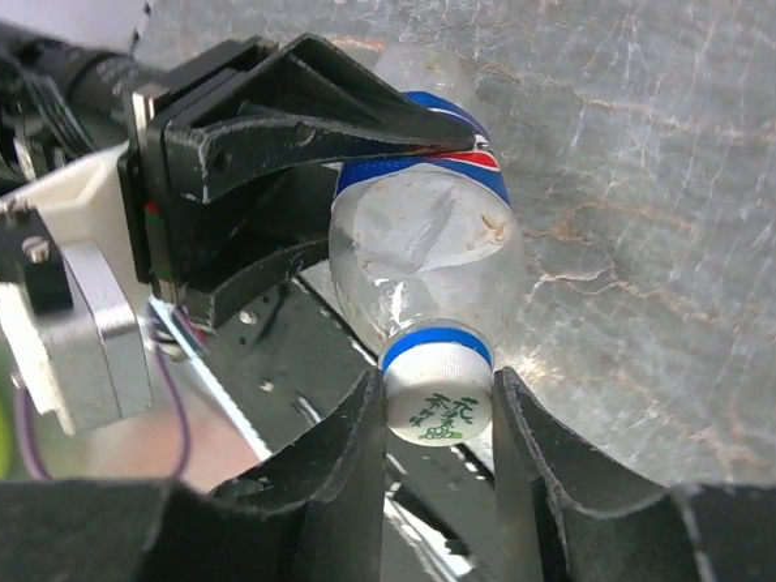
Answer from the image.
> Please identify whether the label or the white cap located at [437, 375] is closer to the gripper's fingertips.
the white cap
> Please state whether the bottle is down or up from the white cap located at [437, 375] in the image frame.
up
